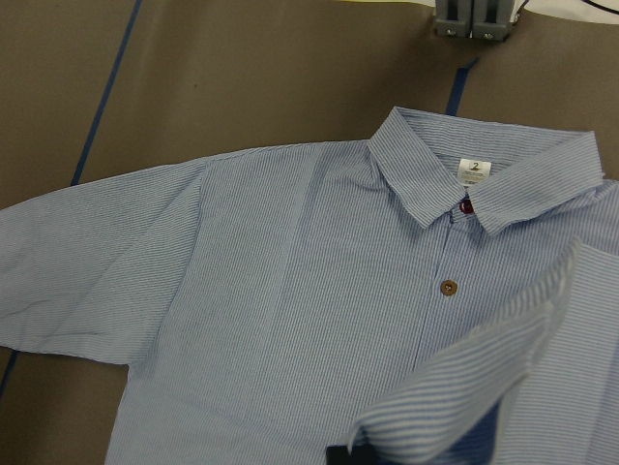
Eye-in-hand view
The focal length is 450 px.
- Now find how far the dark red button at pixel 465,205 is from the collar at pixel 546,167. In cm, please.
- 7 cm.
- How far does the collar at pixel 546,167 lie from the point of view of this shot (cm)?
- 36 cm.
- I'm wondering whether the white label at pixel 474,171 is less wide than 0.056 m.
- Yes.
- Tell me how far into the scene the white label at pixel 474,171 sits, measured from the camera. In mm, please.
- 391 mm.
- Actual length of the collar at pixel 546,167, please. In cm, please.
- 17 cm.
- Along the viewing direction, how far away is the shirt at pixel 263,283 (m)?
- 0.43 m.
